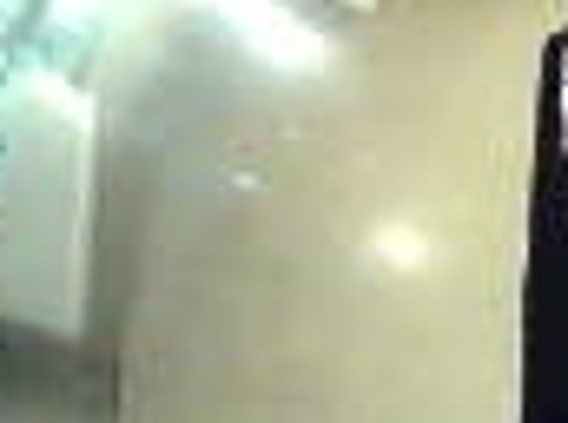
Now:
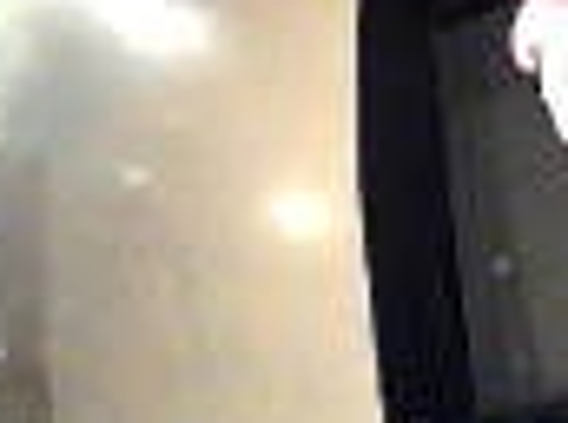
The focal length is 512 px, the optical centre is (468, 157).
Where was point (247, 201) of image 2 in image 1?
[356, 234]
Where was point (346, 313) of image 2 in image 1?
[445, 375]
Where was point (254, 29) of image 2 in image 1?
[384, 63]
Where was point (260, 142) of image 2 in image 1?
[376, 179]
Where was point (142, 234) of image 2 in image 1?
[242, 250]
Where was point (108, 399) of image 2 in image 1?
[179, 404]
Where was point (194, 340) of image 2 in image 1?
[276, 367]
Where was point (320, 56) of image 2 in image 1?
[448, 100]
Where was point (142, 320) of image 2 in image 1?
[227, 335]
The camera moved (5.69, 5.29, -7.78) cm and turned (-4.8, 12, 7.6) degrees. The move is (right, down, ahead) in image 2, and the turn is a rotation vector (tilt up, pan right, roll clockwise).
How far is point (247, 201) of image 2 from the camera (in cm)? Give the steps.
Same point in image 1: (356, 234)
Lens distortion: too large to triangulate
Estimated depth ≈ 160.0 cm
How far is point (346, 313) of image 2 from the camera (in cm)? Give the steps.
Same point in image 1: (445, 375)
Lens distortion: too large to triangulate
Estimated depth ≈ 135.2 cm
